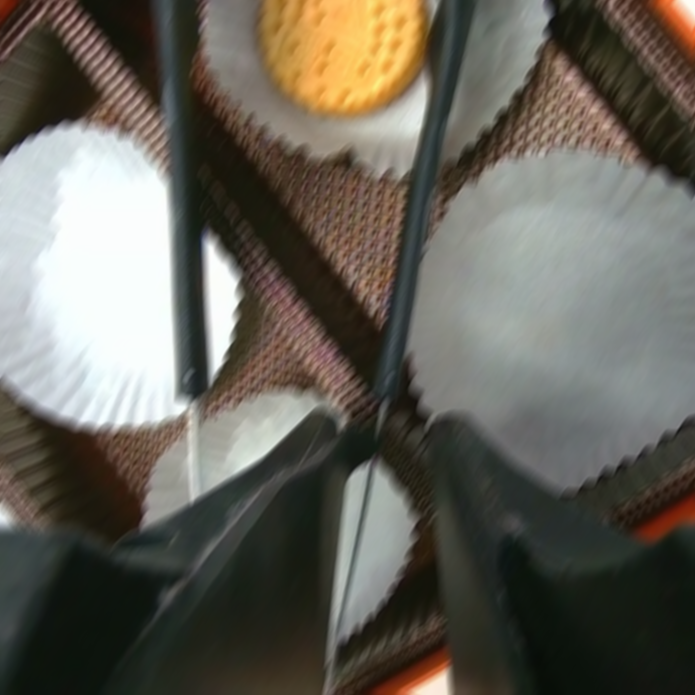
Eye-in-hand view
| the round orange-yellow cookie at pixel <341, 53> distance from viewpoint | 17.1 cm |
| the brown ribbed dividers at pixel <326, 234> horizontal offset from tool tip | 1.9 cm to the left |
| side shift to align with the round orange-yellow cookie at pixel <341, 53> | 1.2 cm to the left |
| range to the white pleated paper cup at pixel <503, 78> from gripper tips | 9.3 cm |
